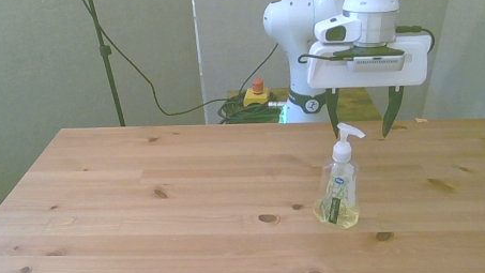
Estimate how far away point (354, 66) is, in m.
0.691
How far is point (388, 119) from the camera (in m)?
0.738
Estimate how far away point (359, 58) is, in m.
0.686
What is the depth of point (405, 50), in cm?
67.5
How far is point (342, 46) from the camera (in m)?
0.667
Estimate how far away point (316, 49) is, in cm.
67.4
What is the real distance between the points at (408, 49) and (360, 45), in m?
0.080
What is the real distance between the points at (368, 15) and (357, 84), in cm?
11.7
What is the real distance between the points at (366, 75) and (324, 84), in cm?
6.9
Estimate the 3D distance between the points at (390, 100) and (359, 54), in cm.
10.3
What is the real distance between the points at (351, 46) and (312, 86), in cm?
8.9
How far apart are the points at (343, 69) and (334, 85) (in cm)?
3.0
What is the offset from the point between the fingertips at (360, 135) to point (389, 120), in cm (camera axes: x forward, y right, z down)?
-2.7, 4.4, -2.5
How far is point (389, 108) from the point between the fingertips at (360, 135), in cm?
7.1
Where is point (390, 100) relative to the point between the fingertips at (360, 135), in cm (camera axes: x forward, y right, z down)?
-4.4, 4.0, -5.9
